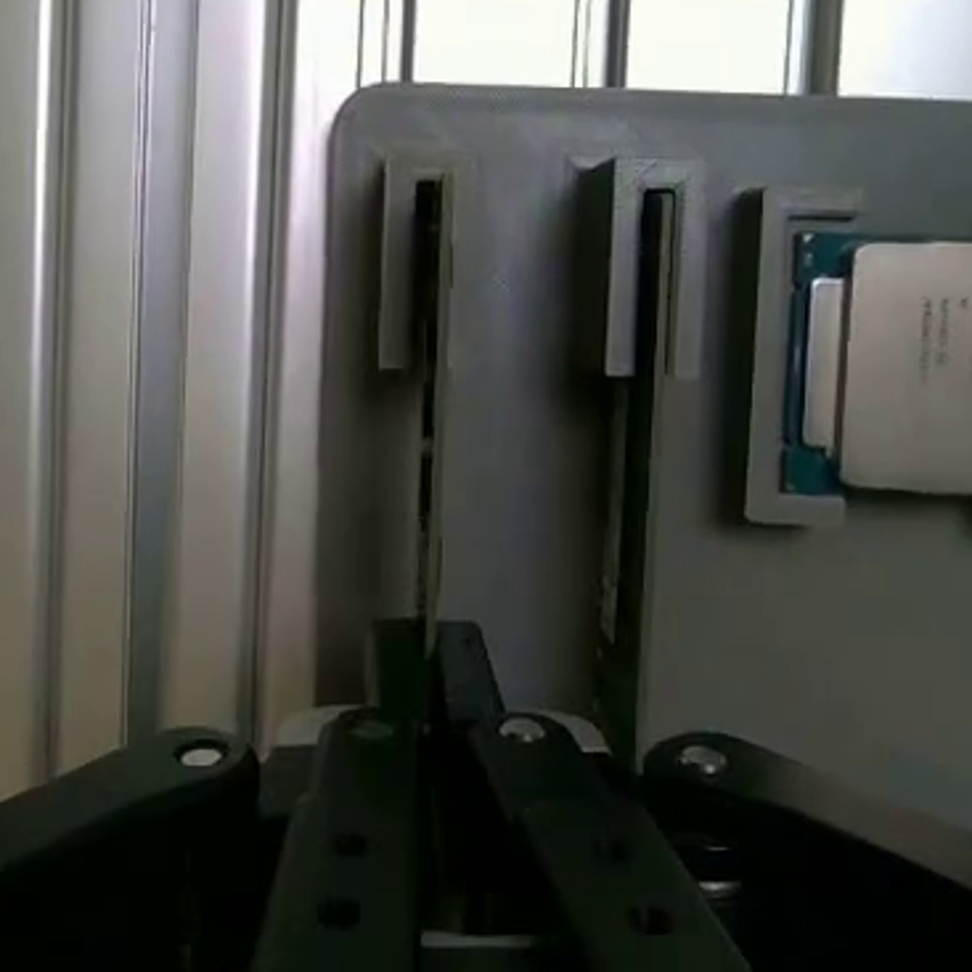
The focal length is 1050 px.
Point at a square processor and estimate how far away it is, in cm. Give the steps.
Location: (941, 353)
Edge pixels: (940, 494), (947, 243)
Size in the image = √((947 - 940)² + (494 - 243)²) = 251 px
Physical size ≈ 4.3 cm
Depth = focal length · physical size / size in the image = 1050 · 4.3 / 251 = 18.0 cm
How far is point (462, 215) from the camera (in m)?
0.19
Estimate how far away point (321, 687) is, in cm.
19.8
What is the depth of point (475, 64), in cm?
19.2
